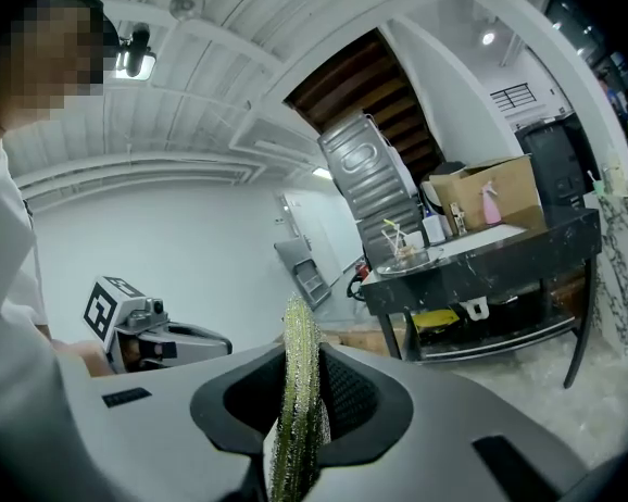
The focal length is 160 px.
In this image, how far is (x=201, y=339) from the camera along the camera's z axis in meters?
0.150

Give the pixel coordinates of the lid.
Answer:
[405, 263]

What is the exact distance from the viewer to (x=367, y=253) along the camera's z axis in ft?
4.572

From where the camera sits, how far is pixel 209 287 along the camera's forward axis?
1.602 metres

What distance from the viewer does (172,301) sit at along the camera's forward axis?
127.0 cm

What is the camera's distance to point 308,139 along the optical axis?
2366 mm

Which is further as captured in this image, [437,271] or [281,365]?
[437,271]

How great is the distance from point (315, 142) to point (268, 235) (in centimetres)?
180.2

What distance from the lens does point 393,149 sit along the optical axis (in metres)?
1.207

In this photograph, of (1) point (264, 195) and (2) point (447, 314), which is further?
(1) point (264, 195)

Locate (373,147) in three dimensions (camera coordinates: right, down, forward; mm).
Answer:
(470, -827, 1156)

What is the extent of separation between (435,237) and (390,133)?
1.971 meters

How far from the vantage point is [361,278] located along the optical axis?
6.143 ft

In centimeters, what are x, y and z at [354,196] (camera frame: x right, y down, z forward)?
(34.3, -46.4, 133.6)

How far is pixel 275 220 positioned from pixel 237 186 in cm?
82.1

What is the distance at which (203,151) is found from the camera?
180.1cm

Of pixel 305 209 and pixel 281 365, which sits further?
pixel 305 209

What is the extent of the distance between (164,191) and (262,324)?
80.50 inches
